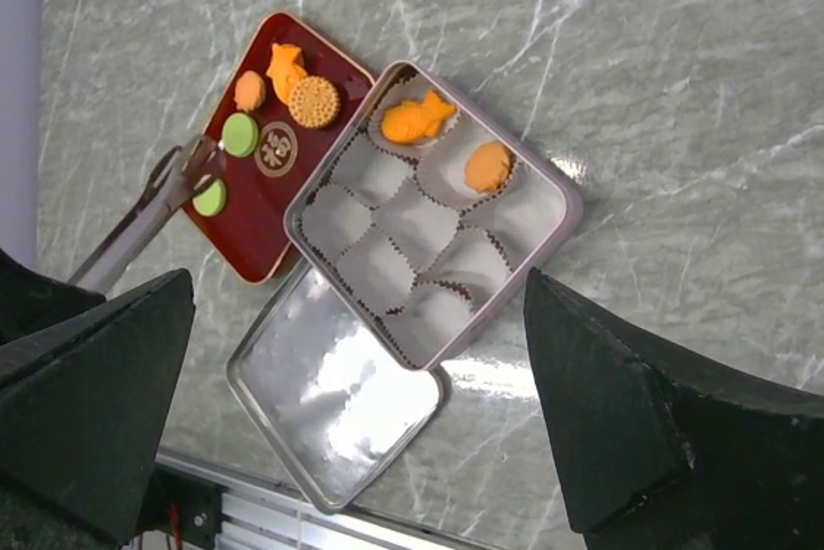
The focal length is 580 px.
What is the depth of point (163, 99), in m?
0.674
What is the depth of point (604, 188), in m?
0.422
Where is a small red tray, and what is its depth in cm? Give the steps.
Pixel: (265, 180)
Edge pixels: (220, 252), (322, 37)
Apparent size = sqrt((322 - 220)^2 + (252 - 37)^2) = 238 px
Real size: about 24.2 cm
Depth = focal length * real size / apparent size = 580 * 24.2 / 238 = 59.0 cm
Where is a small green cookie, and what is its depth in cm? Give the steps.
Pixel: (241, 131)
Edge pixels: (240, 113), (240, 156)
Apparent size = 156 - 113 = 43 px
Real size: about 4.4 cm
Depth = focal length * real size / apparent size = 580 * 4.4 / 43 = 59.3 cm
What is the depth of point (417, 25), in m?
0.505
